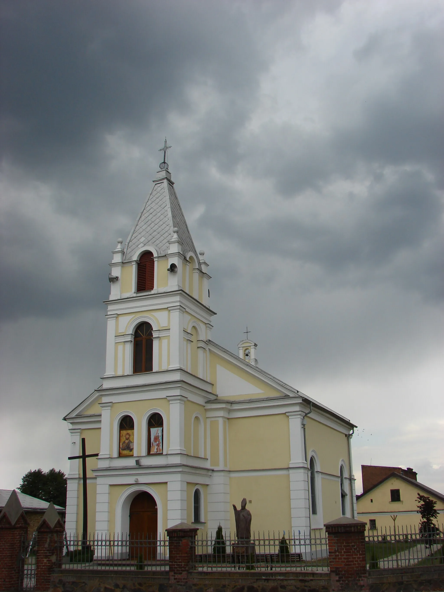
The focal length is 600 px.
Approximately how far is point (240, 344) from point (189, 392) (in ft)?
57.1

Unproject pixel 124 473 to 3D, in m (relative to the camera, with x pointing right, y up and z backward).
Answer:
(-4.13, -7.49, -25.31)

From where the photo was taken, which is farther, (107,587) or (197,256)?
(197,256)

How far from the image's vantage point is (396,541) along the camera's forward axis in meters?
15.0

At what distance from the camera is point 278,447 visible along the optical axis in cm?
2675

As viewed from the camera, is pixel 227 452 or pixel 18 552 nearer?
pixel 18 552

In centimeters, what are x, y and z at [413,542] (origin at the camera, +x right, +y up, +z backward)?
(506, -653, -1584)

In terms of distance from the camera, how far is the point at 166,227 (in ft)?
97.2

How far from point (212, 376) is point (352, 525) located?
15.1m

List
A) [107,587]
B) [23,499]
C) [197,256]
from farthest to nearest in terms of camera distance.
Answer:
[23,499]
[197,256]
[107,587]

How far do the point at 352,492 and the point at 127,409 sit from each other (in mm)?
16484

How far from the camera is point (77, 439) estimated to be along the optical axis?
3075 cm

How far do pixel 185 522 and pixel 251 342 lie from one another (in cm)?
2056

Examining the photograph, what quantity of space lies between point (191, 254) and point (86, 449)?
1137 cm

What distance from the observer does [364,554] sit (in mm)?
14836

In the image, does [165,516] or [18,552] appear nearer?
[18,552]

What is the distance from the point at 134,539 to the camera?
72.8ft

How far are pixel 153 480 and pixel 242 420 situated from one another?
5.24 metres

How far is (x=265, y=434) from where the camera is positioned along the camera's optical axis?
27.2 meters

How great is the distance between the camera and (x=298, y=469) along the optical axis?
25.9 m

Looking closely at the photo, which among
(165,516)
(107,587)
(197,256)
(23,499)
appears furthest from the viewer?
(23,499)

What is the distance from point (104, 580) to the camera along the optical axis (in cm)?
1720

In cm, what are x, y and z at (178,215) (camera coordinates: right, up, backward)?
(-229, 419, -3122)
